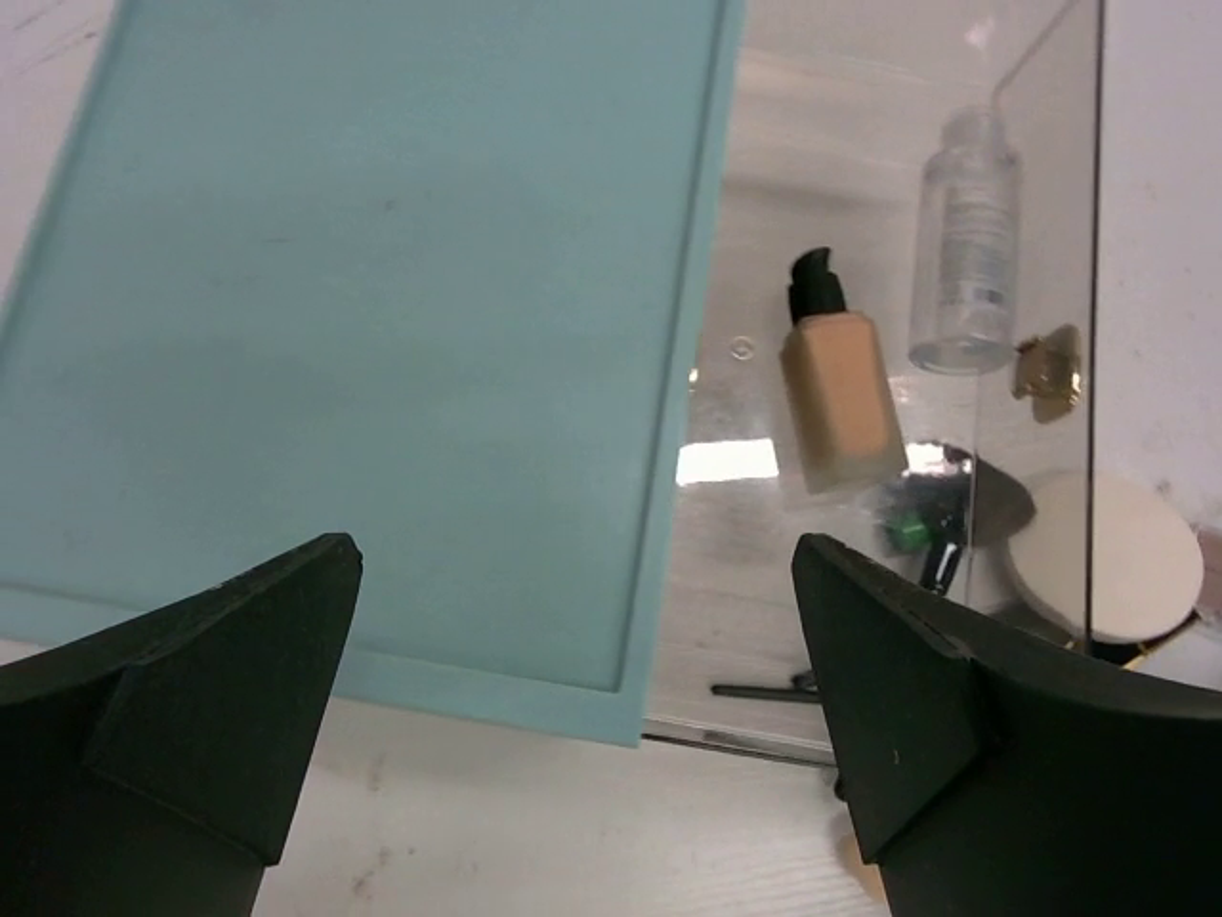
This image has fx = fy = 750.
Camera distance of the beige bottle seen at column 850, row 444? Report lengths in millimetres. Its depth is about 293 mm.
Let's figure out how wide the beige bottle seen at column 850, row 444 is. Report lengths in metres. 0.04 m, roughly.
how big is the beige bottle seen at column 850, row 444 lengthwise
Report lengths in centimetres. I'd say 10 cm.
